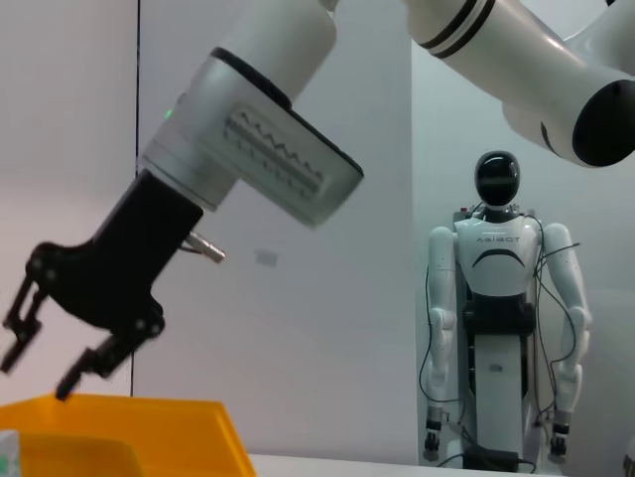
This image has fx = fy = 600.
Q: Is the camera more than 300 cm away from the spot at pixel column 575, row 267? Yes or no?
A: no
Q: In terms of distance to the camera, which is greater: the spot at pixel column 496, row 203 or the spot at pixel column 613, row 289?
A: the spot at pixel column 613, row 289
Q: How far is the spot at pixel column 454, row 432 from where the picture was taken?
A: 239 cm
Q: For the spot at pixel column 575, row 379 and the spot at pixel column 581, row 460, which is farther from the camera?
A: the spot at pixel column 581, row 460
